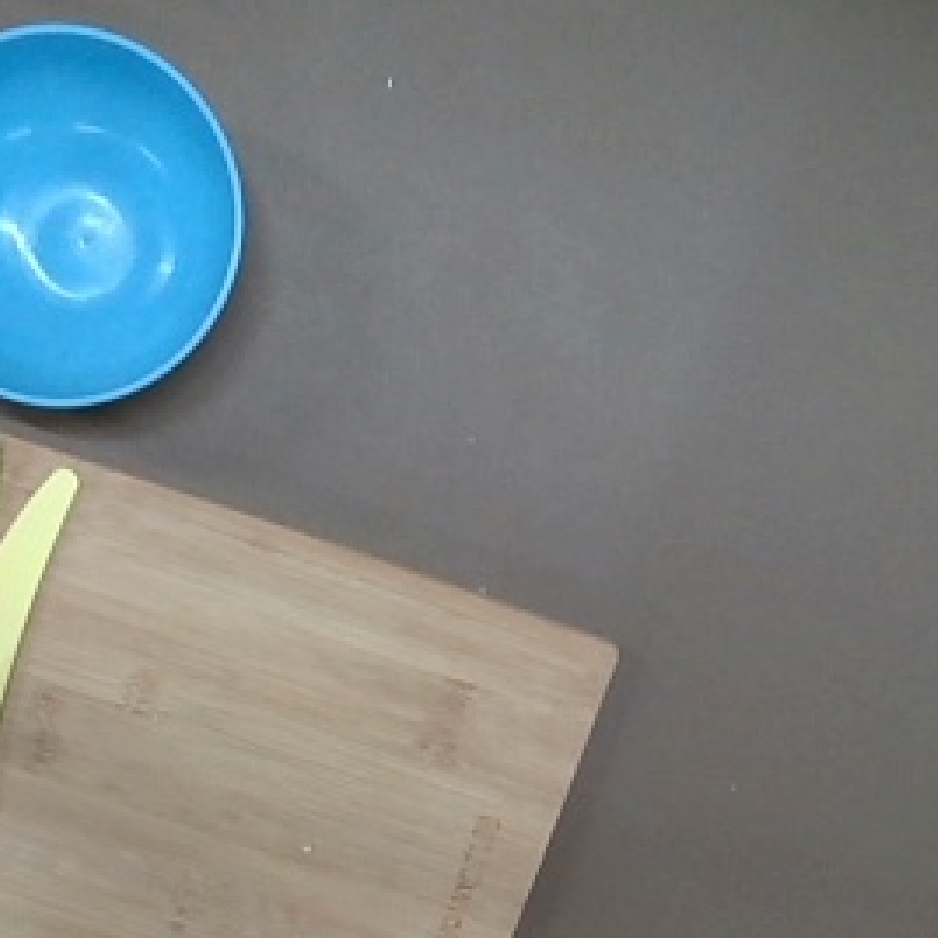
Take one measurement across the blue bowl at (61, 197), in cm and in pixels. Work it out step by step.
Physical size ≈ 13.5 cm
Edges: (59, 26), (59, 407)
Apparent size = 407 - 26 = 381 px
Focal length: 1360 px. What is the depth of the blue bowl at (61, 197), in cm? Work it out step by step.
Depth = focal length × physical size / apparent size = 1360 × 13.5 / 381 = 48.2 cm
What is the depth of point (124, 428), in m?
0.552
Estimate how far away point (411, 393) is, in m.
0.548
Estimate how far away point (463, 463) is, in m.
0.552
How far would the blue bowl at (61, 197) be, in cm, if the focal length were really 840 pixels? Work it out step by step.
Depth = focal length × physical size / apparent size = 840 × 13.5 / 381 = 29.8 cm
